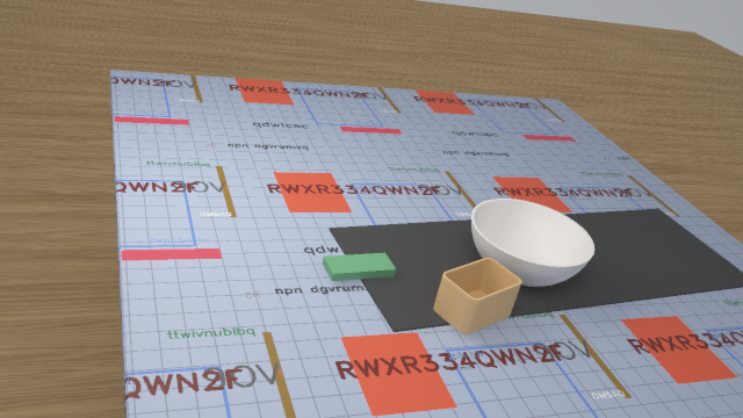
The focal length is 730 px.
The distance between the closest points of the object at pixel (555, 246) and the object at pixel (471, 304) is 1.0 centimetres.
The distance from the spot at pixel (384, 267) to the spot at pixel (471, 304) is 12.8 centimetres.
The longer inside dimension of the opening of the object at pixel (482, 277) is 7.9 centimetres.
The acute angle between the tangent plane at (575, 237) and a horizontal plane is 71°.
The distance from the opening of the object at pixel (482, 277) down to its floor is 4.5 centimetres.
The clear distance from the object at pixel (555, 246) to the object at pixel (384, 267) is 10.7 centimetres.
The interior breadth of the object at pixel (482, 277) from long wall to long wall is 5.1 centimetres.
